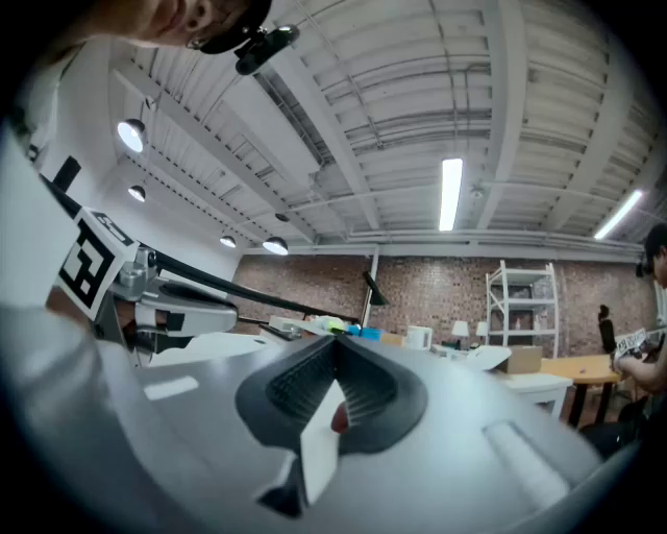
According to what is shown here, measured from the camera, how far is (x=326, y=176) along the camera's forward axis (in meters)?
2.40

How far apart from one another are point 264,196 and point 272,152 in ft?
4.12

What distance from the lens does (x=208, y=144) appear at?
1799 millimetres

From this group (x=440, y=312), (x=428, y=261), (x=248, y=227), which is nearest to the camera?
(x=440, y=312)

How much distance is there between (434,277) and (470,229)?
1040 millimetres

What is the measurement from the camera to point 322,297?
358.8 centimetres

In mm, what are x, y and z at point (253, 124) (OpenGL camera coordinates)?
(-965, 1646, -1405)

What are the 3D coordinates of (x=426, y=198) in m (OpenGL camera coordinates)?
(1.518, 1.027, -2.253)

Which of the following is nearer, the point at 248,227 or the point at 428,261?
the point at 428,261

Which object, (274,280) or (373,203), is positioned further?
(274,280)

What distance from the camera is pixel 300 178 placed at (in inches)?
84.90

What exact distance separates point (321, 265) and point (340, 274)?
0.64 meters

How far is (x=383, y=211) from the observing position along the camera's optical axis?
110.95 inches

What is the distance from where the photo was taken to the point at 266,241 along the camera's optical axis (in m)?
2.91

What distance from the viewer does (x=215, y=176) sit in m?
2.77

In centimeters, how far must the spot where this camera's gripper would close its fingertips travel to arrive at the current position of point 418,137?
228.7

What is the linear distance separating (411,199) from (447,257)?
127.4cm

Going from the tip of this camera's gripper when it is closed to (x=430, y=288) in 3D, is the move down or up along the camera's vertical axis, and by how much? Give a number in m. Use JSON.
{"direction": "down", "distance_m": 0.425}

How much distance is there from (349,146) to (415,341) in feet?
7.41

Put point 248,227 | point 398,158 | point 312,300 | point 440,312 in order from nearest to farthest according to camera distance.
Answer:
point 398,158 → point 440,312 → point 312,300 → point 248,227

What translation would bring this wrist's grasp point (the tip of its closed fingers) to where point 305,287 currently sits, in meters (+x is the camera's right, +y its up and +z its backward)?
(-0.714, -0.610, -3.837)

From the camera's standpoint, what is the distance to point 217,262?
4886 millimetres

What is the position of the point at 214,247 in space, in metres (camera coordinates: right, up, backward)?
(-4.263, 0.488, -4.784)

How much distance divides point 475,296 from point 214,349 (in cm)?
322.2

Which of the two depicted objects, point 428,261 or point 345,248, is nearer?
point 428,261

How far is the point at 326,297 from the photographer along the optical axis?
11.609ft

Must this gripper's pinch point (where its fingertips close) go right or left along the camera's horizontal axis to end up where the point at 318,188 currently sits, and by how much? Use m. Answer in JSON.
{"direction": "left", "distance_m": 0.255}
